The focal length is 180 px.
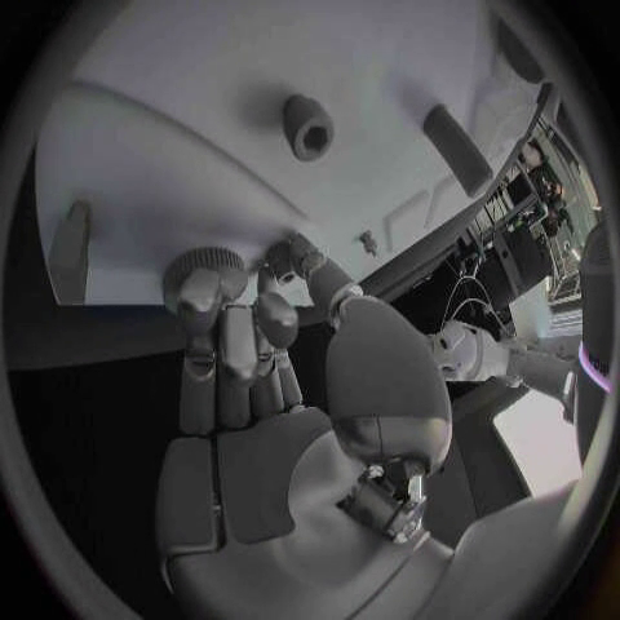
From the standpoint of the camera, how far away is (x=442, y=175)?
112 mm

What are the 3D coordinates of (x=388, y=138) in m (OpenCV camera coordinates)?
(0.042, -0.069, 0.065)

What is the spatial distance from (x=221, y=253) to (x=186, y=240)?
0.075ft

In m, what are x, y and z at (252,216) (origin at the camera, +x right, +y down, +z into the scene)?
(-0.029, -0.042, 0.089)

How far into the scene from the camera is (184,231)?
0.239 feet

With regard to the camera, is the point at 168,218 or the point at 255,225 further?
the point at 255,225

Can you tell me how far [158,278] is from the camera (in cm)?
8.6

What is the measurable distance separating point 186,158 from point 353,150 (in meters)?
0.07

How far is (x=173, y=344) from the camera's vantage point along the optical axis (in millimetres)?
186

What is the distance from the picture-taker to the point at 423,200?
137mm

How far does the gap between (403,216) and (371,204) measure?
55 millimetres

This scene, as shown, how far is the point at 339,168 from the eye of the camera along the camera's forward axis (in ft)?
0.25

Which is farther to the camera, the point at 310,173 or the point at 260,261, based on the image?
the point at 260,261

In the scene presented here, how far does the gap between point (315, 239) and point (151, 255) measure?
116 millimetres

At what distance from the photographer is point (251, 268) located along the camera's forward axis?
0.429 ft

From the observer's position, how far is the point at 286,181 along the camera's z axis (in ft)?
0.21

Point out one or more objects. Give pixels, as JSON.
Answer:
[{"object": "cylinder", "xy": [459, 149]}]

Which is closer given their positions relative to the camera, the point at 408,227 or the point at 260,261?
the point at 260,261
